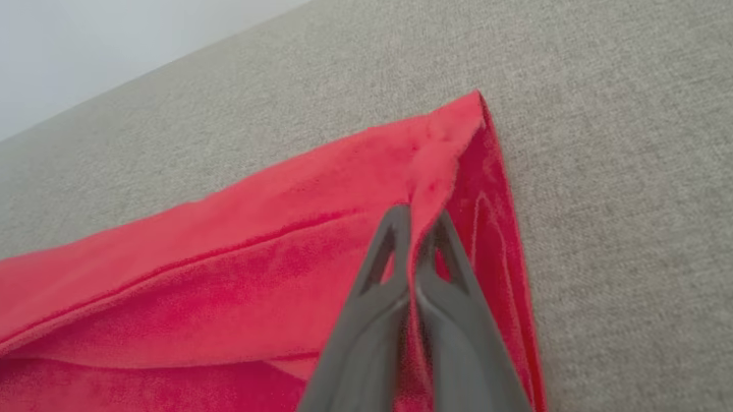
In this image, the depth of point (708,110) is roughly 13.2 centimeters.
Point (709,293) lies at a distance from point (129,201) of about 22.8 centimeters.
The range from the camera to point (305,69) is 26.1 centimeters.
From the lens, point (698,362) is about 9.6 centimeters away.
